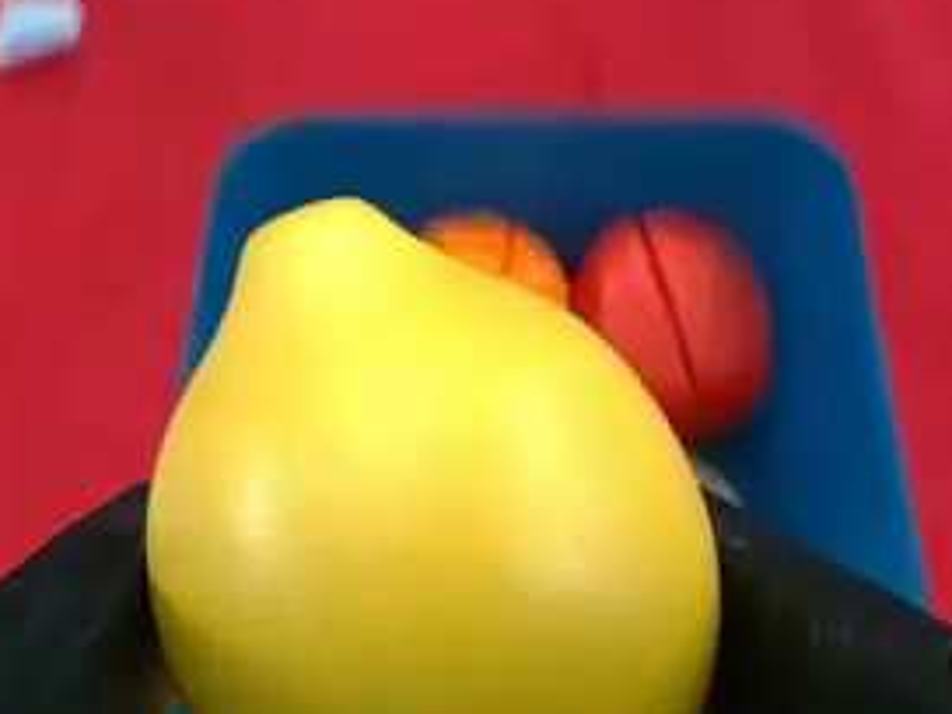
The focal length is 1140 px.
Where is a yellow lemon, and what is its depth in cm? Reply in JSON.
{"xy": [432, 586], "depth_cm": 7.7}
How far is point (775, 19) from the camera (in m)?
0.333
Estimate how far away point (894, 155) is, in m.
0.301
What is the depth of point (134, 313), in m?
0.301
